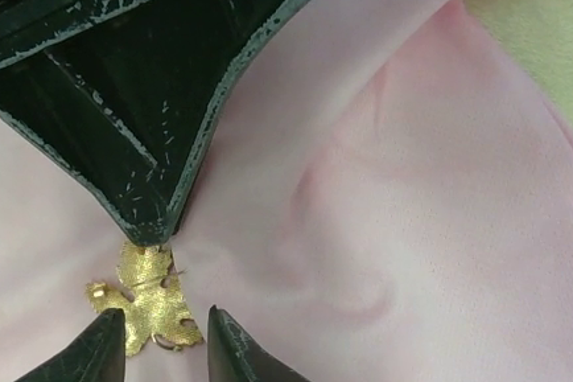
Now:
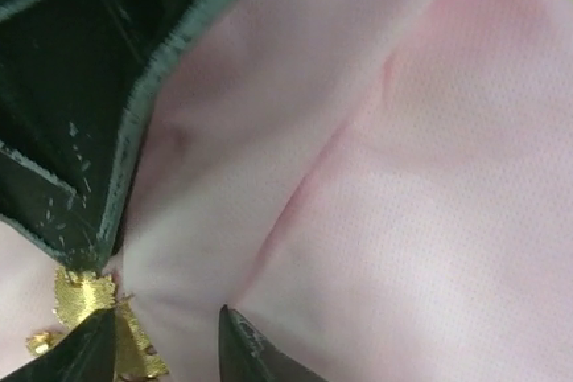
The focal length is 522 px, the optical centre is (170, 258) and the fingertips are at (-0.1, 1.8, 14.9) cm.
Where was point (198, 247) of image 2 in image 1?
[236, 231]
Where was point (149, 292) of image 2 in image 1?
[195, 268]
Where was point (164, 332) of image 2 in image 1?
[201, 305]
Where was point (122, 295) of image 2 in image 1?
[174, 270]
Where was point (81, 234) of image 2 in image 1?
[152, 207]
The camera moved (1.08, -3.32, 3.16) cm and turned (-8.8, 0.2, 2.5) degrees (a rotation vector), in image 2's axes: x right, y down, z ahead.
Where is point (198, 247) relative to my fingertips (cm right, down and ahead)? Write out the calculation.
In image 1: (236, 231)
Lens distortion: small
Without the rotation = (236, 231) rotated by (8.8, -0.2, -2.5) degrees = (232, 146)
Shift in y = 146 − 247 = -101 px
Pixels from centre = 146 − 258 = -112 px
Depth = (focal length × move down − pixels from centre × move ahead) / shift = (522 × (-3.32) − (-112) × 3.16) / (-101) = (-1733.04 − (-353.92)) / (-101) = -1379.12 / (-101) = 13.7 cm
Right of the camera = (x − centre x) × depth / focal length = (198 − 170) × 13.7 / 522 = 0.7 cm
Down from the camera = (y − centre y) × depth / focal length = (247 − 258) × 13.7 / 522 = -0.3 cm
Offset = (right, down, depth) − fingertips = (0.7, -0.3, 13.7) − (-0.1, 1.8, 14.9) = (0.8, -2.1, -1.2) cm
Between the fingers? no
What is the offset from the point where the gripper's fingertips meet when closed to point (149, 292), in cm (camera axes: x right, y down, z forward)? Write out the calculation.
In image 1: (195, 268)
Lens distortion: small
Without the rotation = (195, 268) rotated by (8.8, -0.2, -2.5) degrees = (192, 186)
Shift in y = 186 − 292 = -106 px
Pixels from centre = 186 − 258 = -72 px
Depth = (focal length × move down − pixels from centre × move ahead) / shift = (522 × (-3.32) − (-72) × 3.16) / (-106) = (-1733.04 − (-227.52)) / (-106) = -1505.52 / (-106) = 14.2 cm
Right of the camera = (x − centre x) × depth / focal length = (149 − 170) × 14.2 / 522 = -0.6 cm
Down from the camera = (y − centre y) × depth / focal length = (292 − 258) × 14.2 / 522 = 0.9 cm
Offset = (right, down, depth) − fingertips = (-0.6, 0.9, 14.2) − (-0.1, 1.8, 14.9) = (-0.5, -0.9, -0.7) cm
Between the fingers? maybe
